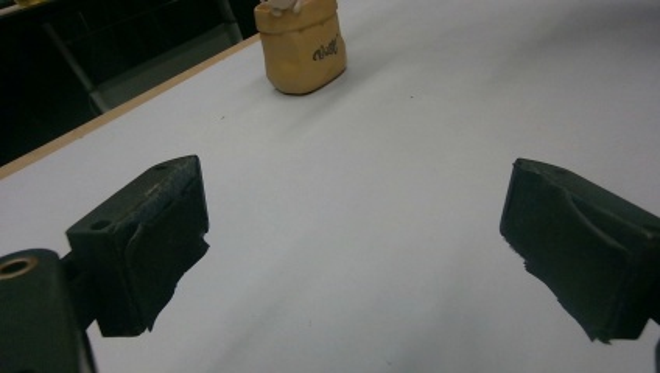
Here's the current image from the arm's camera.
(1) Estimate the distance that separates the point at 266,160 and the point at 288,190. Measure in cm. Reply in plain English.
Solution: Just about 4.4 cm.
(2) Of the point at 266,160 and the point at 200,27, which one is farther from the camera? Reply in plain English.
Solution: That's the point at 200,27.
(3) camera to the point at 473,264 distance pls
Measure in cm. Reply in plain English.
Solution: 15.9 cm.
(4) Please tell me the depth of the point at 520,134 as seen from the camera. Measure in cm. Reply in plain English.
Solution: It's about 22.2 cm away.
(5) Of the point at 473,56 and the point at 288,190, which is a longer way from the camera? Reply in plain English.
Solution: The point at 473,56 is the farther one.
